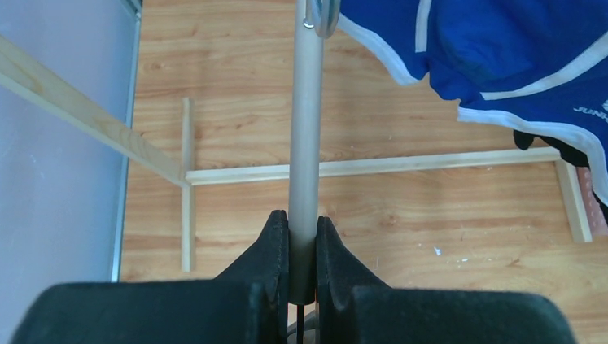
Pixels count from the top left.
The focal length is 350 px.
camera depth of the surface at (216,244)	533mm
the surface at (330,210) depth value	544mm
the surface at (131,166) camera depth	564mm
